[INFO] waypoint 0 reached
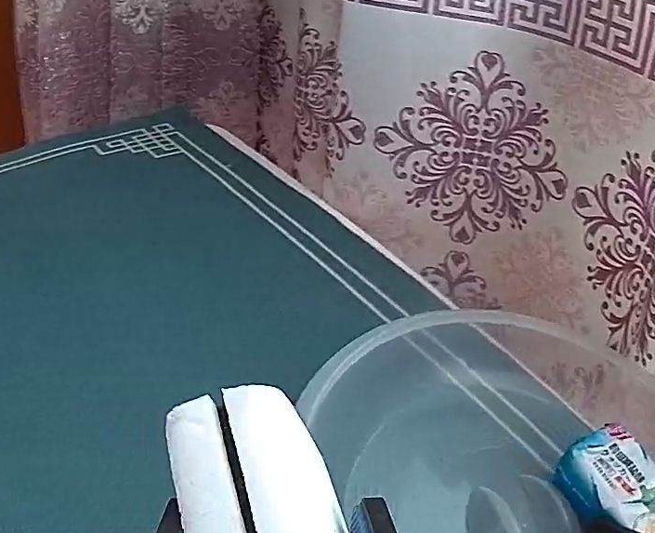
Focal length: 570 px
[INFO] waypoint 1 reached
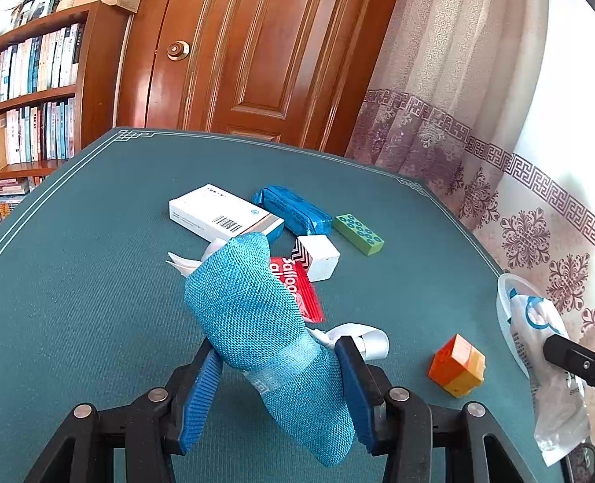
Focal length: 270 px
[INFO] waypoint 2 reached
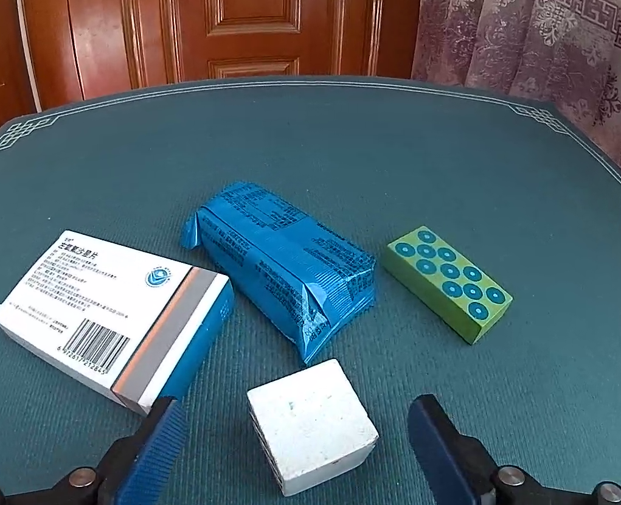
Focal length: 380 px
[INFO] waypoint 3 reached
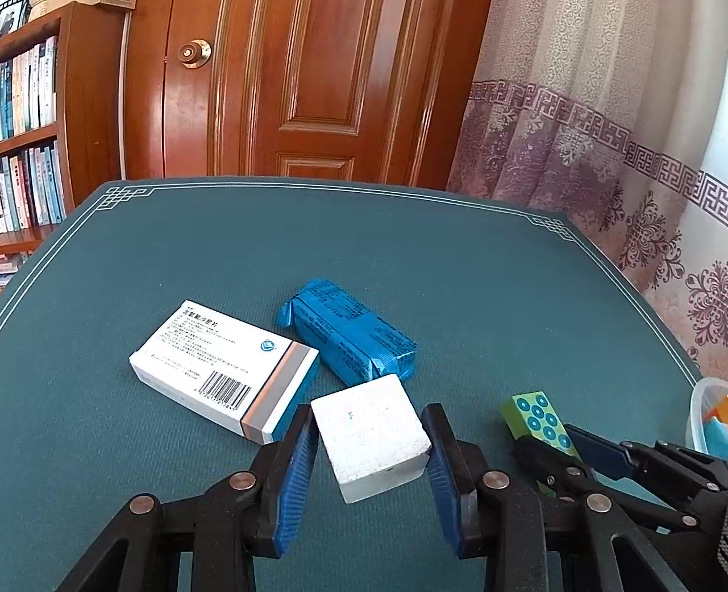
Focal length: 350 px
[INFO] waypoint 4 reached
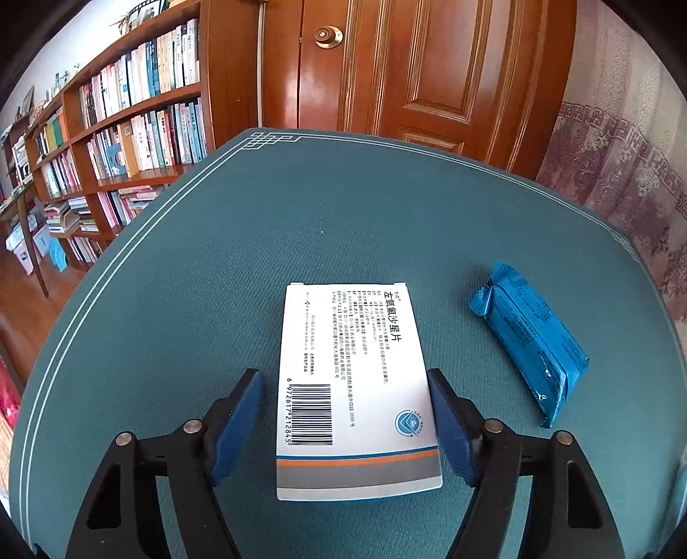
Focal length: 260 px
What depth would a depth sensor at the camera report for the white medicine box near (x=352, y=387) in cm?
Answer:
10.4
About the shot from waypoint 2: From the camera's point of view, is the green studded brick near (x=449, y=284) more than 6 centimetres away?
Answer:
yes
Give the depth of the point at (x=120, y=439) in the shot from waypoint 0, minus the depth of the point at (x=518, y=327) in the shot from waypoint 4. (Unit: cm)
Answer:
11.9
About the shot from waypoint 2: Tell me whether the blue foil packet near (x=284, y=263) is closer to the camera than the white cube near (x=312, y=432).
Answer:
no
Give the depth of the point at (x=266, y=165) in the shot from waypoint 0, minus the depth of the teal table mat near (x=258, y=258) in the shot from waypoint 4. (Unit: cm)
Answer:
33.5
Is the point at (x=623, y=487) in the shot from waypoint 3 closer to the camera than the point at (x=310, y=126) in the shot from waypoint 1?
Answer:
yes
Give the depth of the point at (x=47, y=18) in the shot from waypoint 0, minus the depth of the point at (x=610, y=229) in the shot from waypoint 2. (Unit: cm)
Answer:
21.7
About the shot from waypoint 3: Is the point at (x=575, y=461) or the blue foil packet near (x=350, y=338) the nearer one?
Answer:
point at (x=575, y=461)
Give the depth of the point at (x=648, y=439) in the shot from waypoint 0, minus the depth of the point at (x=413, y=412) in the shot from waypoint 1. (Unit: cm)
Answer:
20.6
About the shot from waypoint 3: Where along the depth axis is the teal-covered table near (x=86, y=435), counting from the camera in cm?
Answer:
14.4
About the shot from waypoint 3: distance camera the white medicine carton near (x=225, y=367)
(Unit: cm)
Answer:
18.1
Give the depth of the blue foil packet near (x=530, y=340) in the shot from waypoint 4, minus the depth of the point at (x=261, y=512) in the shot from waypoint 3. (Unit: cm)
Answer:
5.3
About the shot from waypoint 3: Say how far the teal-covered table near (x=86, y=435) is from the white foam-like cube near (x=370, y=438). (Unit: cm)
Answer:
17.6
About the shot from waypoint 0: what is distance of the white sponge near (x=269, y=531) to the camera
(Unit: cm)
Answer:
9.8
